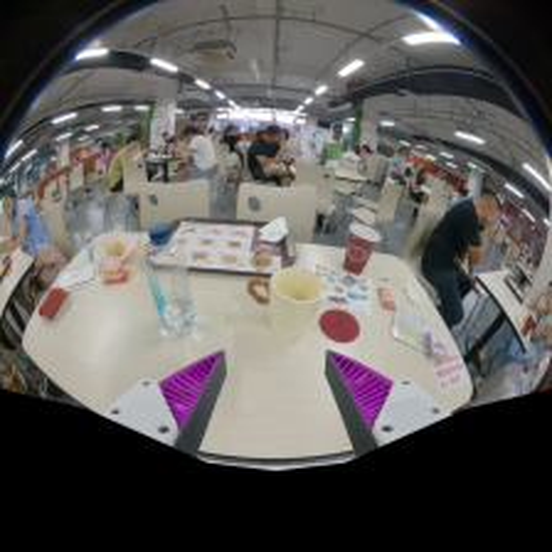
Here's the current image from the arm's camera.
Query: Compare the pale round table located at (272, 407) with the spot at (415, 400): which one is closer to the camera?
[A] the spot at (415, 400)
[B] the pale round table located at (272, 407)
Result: [A] the spot at (415, 400)
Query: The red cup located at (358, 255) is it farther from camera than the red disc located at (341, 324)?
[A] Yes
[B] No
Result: [A] Yes
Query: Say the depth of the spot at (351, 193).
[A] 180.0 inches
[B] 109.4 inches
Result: [B] 109.4 inches
